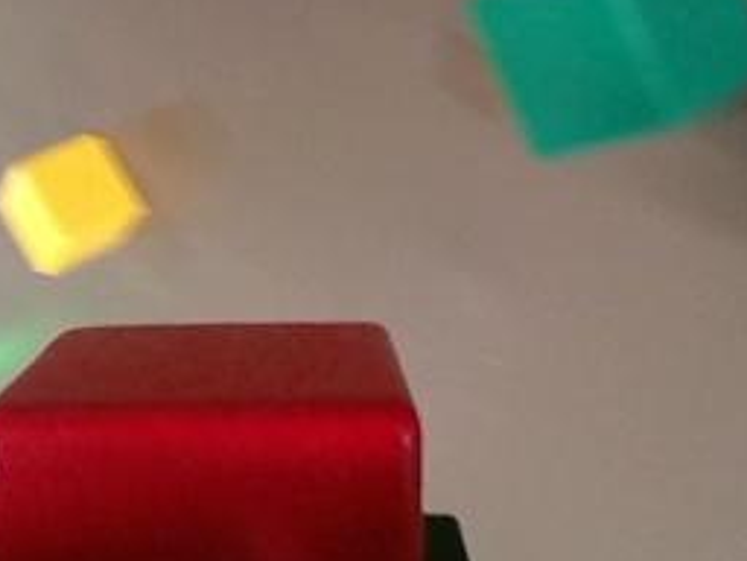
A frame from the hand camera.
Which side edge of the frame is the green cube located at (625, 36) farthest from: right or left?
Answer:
left
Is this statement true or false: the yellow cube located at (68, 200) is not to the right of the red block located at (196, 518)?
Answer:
true
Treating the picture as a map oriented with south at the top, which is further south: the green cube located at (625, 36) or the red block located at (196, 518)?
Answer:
the green cube
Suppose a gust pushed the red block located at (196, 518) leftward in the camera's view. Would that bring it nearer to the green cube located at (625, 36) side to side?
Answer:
no
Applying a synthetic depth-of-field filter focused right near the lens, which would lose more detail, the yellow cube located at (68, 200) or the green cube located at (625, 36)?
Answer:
the yellow cube
